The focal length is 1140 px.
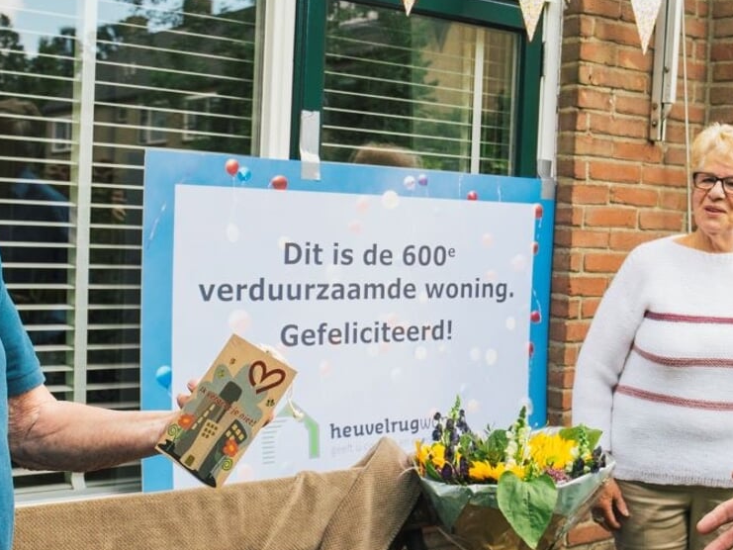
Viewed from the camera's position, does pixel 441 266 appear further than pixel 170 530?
Yes

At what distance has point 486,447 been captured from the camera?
310cm

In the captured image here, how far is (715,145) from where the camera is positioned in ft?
11.0

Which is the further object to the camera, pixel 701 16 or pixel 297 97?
pixel 701 16

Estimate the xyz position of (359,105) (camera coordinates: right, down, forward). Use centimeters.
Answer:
(-2, -53, 362)

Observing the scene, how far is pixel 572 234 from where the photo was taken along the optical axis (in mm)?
3954

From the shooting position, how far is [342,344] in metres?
3.48

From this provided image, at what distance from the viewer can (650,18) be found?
3817 mm

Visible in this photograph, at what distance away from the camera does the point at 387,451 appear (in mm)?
3235

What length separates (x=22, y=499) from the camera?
3054 millimetres

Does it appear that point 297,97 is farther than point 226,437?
Yes

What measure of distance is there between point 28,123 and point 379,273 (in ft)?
3.68

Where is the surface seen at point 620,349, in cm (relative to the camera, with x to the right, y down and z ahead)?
(77, 23, 342)

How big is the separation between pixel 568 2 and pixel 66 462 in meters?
2.54

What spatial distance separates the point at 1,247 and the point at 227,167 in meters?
0.64

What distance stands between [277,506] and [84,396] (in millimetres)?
602

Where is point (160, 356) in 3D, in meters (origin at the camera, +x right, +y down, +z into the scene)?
(-0.56, 0.22, 3.15)

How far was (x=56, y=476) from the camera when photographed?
3150 millimetres

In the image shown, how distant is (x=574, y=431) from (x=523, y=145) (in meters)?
1.20

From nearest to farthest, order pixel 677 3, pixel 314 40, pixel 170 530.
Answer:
pixel 170 530
pixel 314 40
pixel 677 3

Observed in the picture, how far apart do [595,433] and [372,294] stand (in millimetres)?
824

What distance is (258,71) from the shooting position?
11.3ft

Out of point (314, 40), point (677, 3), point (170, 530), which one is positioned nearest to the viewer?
point (170, 530)
